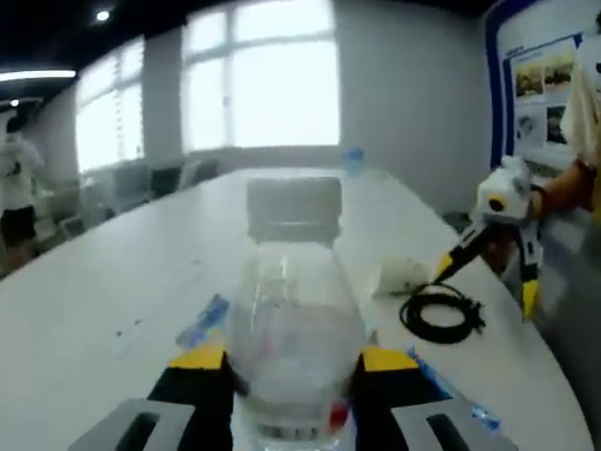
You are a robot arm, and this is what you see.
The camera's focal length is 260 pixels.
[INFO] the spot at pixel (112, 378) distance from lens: 189 millimetres
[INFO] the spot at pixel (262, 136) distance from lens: 2425 millimetres
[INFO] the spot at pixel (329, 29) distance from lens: 1943 millimetres
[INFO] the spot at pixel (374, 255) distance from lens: 500 millimetres
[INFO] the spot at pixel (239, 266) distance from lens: 461 millimetres
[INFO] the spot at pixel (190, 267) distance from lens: 454 millimetres
